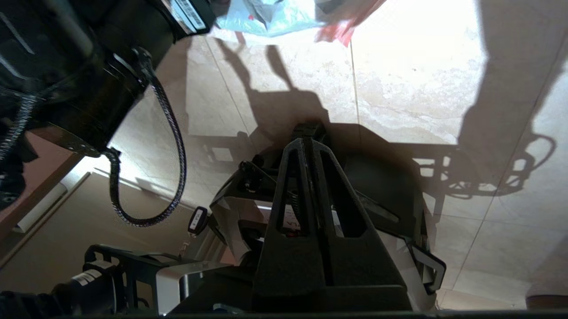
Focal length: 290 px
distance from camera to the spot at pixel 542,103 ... 483 mm.
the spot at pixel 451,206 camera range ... 759 mm.
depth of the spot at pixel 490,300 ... 1091 mm.
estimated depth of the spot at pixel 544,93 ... 470 mm.
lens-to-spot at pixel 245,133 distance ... 811 mm.
